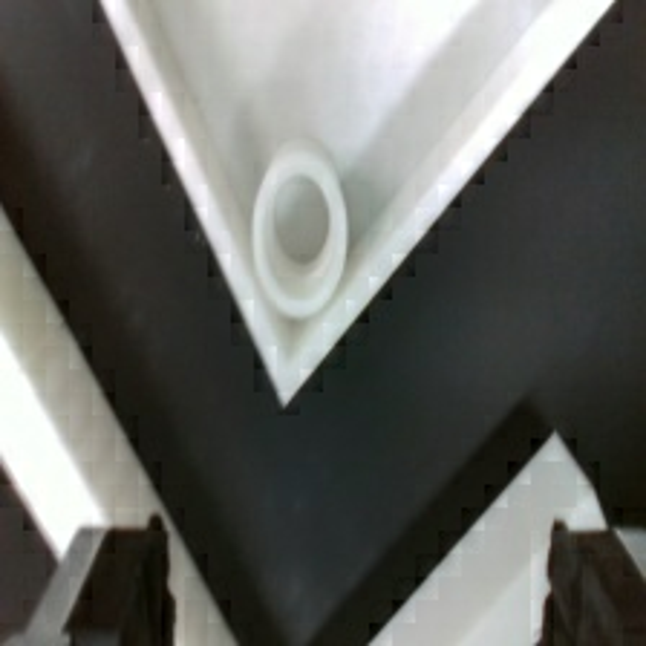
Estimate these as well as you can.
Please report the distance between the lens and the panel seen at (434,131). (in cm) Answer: 17.8 cm.
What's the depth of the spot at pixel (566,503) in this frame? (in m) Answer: 0.186 m.
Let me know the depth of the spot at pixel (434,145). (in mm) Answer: 179 mm.
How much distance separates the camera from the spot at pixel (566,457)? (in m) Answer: 0.193 m.
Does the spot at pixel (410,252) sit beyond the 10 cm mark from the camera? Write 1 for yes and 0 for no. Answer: 1
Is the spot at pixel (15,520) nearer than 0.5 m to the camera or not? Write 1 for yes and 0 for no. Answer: 1
